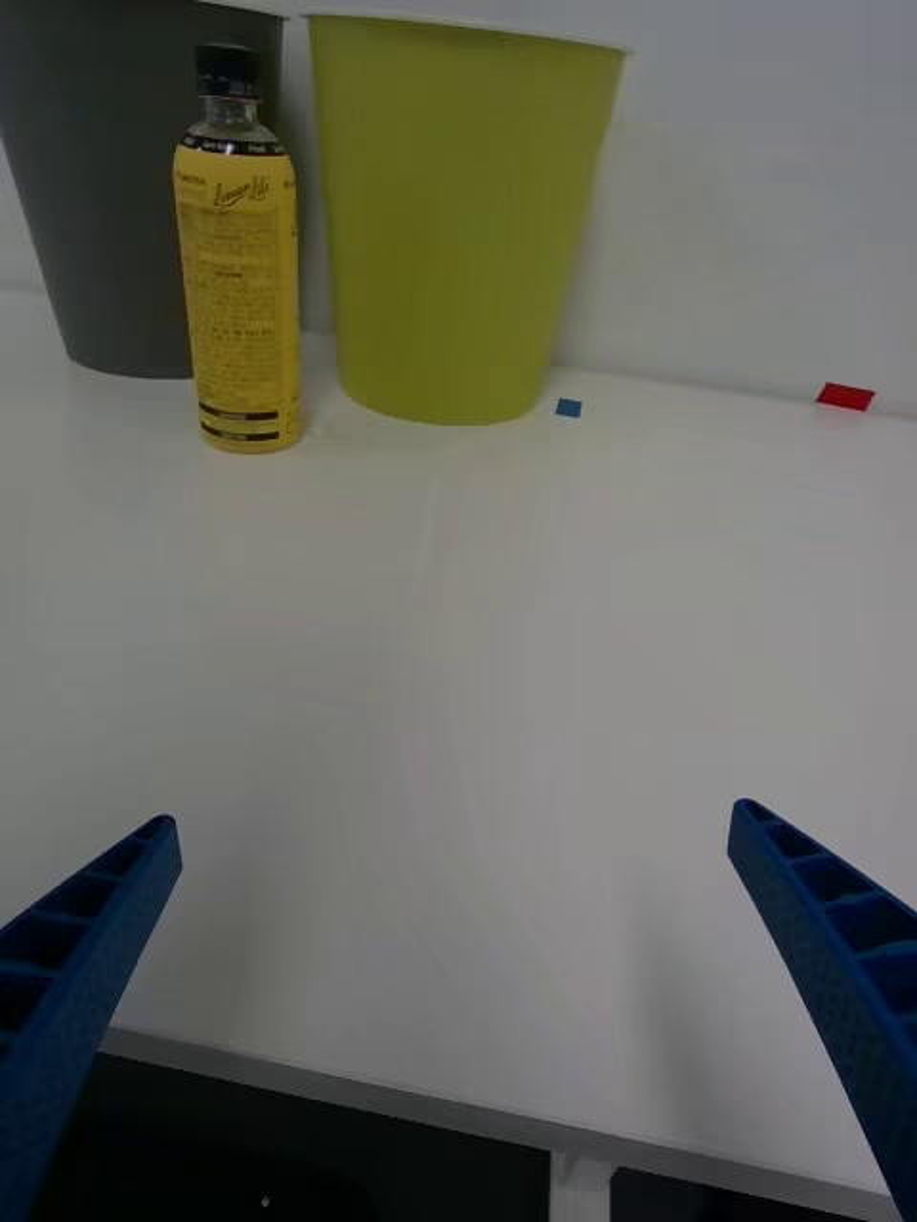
Estimate how far from the lens the yellow bottle is. Report lengths in cm. Just the number.
=> 40.1
Let me know whether the yellow bottle exceeds 4cm in width.
=> Yes
How far apart are the yellow bottle @ (x=237, y=266) and the light green bin @ (x=459, y=210) in real space, point to point, in cm? Just the number.
=> 13.8
